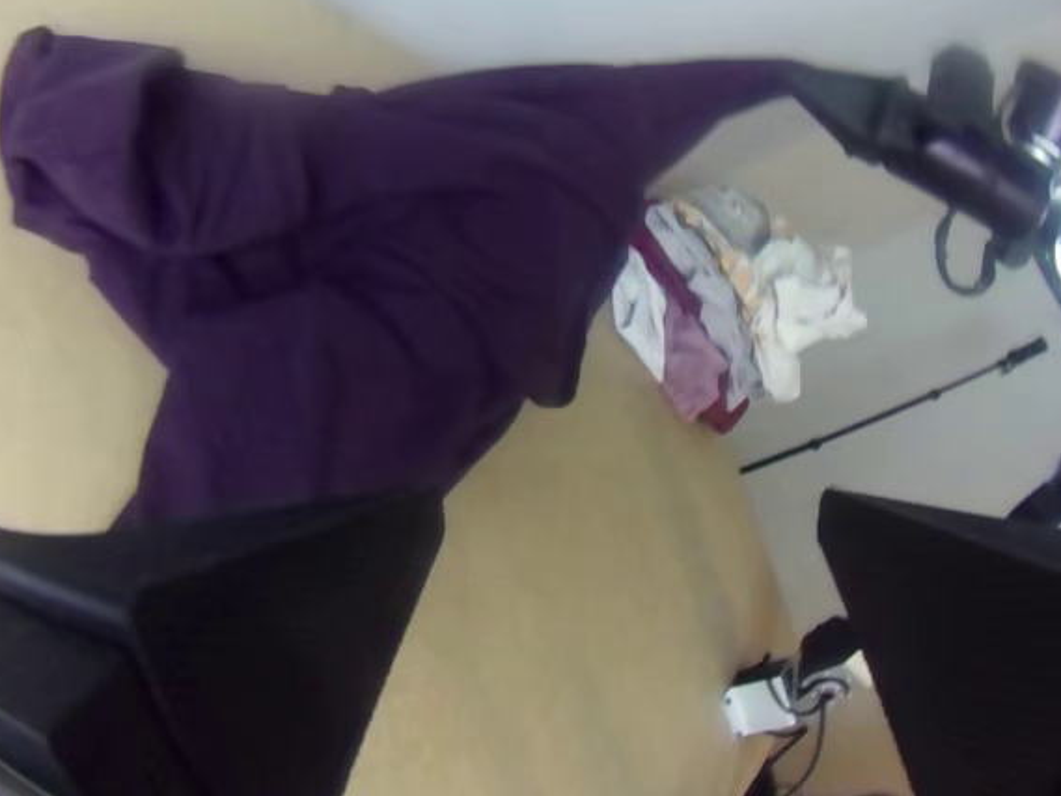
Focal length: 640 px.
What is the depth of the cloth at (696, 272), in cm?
77.8
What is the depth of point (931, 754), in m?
0.07
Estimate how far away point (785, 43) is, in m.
0.89
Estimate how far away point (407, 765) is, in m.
0.25
